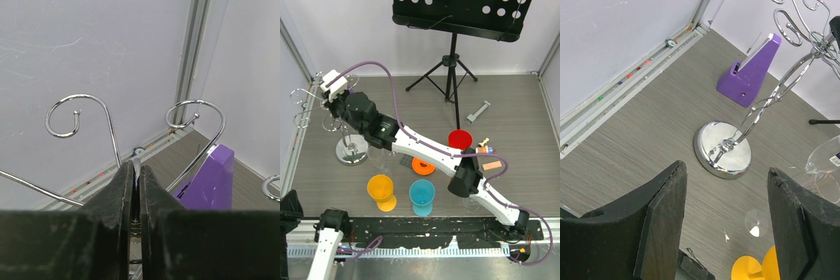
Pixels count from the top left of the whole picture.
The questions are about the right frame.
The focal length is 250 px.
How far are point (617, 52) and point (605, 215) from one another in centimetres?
55.3

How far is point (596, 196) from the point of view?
436 mm

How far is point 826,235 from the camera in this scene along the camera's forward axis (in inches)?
2.09

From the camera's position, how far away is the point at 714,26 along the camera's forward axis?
876mm

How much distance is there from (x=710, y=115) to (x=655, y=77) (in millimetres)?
161

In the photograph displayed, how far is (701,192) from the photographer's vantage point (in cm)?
51.6

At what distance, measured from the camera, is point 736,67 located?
26.59 inches

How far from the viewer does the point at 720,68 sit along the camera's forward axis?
2.511ft

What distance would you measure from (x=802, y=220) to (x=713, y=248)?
1.412 feet

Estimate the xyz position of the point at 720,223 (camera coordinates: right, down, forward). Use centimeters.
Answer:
(4.2, 16.5, 49.6)

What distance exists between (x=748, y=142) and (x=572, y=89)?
1.273 feet

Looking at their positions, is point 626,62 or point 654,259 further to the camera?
point 626,62

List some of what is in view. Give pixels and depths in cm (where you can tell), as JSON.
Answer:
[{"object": "purple block", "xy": [748, 73], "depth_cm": 64.3}, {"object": "clear wine glass", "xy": [830, 158]}]

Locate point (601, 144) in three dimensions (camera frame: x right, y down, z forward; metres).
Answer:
(-0.178, 0.009, 0.487)

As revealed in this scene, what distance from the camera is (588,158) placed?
46.5 centimetres

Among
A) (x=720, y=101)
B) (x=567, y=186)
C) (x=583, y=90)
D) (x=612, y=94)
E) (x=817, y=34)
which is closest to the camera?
(x=817, y=34)

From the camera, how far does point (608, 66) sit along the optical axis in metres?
0.572

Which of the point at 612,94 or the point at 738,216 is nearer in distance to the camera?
the point at 738,216
